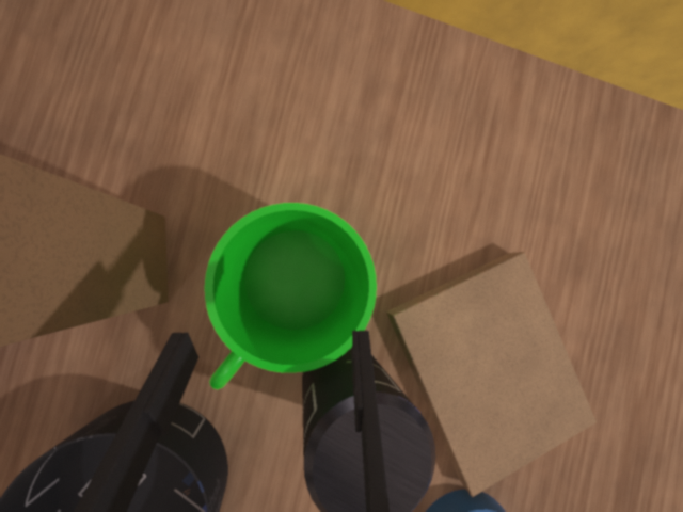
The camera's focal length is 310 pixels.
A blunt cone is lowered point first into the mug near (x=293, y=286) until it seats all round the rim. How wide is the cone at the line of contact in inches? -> ~3.4 inches
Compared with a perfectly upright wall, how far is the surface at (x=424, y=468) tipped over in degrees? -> ~90°
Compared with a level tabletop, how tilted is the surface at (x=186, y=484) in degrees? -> ~0°
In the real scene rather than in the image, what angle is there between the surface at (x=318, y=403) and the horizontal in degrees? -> ~90°
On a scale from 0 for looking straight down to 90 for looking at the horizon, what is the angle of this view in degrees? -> ~8°
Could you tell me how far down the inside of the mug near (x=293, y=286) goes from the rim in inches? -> ~3.6 inches
